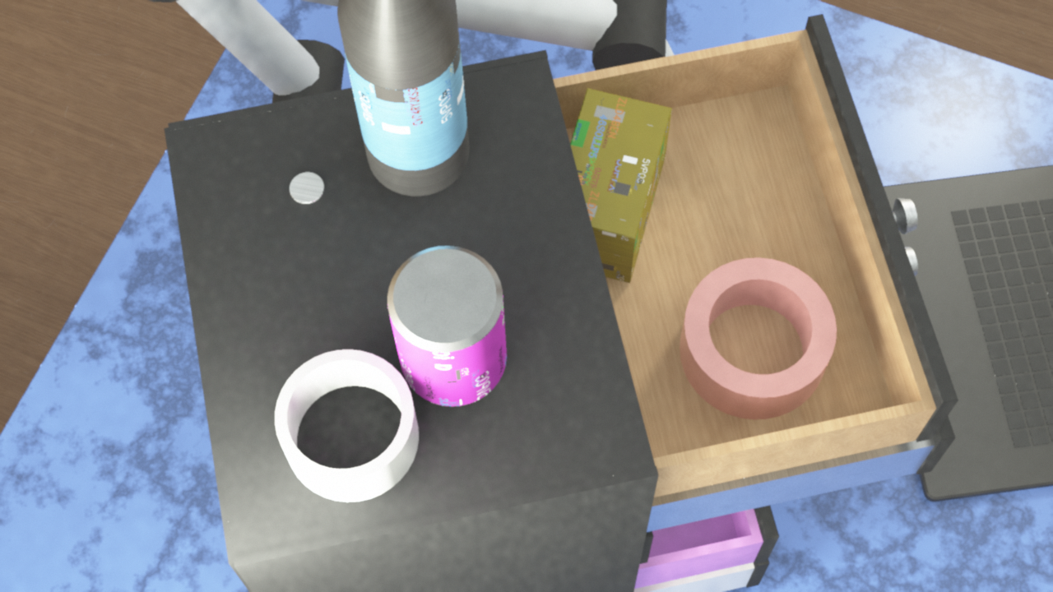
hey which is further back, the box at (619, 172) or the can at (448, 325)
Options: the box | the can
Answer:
the box
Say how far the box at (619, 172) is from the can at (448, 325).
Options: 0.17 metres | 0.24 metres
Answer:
0.24 metres
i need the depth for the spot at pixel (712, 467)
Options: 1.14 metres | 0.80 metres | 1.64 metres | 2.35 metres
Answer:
1.14 metres
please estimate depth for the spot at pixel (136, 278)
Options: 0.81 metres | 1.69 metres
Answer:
1.69 metres
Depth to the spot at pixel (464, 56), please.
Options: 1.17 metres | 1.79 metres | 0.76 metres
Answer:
1.79 metres
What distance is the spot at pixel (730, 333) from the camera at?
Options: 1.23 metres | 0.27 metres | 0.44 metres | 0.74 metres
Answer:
1.23 metres
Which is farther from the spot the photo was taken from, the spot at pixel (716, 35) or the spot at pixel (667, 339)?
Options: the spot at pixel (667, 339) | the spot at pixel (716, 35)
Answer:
the spot at pixel (716, 35)
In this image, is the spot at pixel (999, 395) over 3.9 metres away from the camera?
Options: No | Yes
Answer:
No
